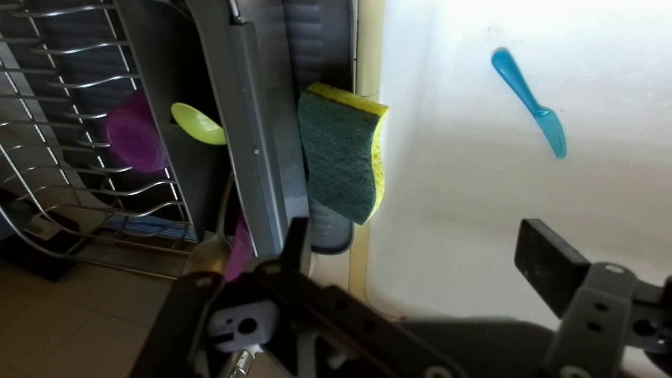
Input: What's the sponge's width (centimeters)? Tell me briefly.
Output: Around 7.1 centimetres, I'd say.
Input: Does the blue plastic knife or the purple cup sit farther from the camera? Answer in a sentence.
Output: The blue plastic knife lies farther out.
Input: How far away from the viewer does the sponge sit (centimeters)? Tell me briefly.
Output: 31.9 centimetres from the camera.
